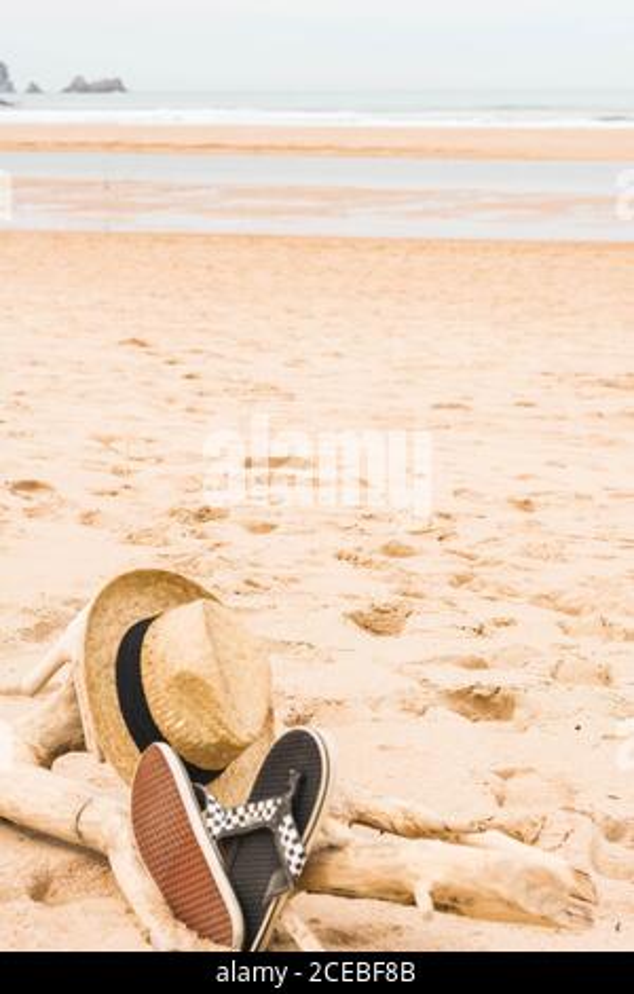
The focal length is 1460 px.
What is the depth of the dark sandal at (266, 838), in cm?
259.4
